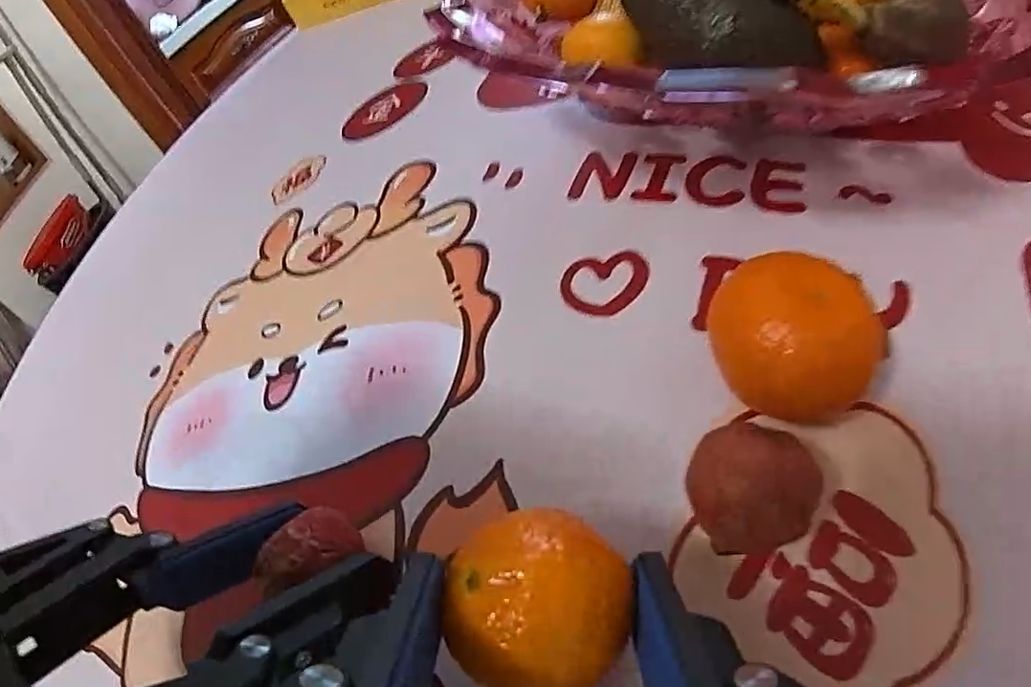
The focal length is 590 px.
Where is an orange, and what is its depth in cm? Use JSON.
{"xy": [535, 596], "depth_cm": 10.4}
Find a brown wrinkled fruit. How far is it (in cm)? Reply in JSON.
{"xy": [753, 484], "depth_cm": 12.0}
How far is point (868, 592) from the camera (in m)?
0.121
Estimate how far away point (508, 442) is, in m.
0.173
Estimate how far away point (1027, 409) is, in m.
0.126
